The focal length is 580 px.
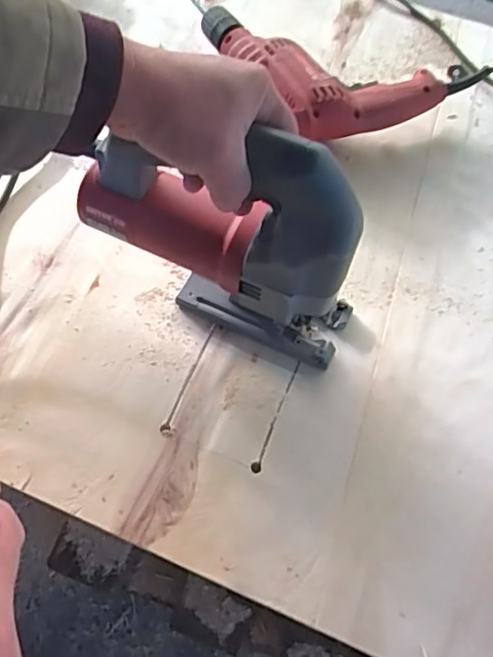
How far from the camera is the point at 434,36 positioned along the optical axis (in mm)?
801

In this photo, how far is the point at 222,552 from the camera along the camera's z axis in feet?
1.465

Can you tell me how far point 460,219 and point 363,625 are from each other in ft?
1.383

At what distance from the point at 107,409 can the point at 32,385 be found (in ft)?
0.227

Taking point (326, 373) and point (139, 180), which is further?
point (326, 373)

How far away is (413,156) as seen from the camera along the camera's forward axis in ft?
2.240

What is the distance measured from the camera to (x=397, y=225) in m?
0.625

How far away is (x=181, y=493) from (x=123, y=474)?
1.95 inches

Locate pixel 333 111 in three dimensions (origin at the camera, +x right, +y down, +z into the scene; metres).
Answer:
(0.095, -0.235, 0.635)

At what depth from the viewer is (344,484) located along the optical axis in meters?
0.482

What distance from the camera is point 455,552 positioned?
465mm

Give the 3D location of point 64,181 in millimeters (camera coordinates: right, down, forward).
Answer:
(-194, -157, 613)

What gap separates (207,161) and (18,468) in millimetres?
288

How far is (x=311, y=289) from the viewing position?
0.446 m

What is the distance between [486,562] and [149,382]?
12.18 inches

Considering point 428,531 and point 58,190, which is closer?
point 428,531

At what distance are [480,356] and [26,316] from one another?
0.425m

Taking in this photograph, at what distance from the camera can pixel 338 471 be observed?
19.19 inches

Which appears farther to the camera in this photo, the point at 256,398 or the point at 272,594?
the point at 256,398

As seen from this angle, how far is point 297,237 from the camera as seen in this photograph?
16.22 inches

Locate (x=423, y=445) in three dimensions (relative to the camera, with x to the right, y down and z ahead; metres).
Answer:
(0.152, 0.100, 0.505)

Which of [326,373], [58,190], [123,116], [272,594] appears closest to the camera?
[123,116]

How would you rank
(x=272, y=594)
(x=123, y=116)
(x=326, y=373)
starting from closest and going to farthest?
(x=123, y=116)
(x=272, y=594)
(x=326, y=373)
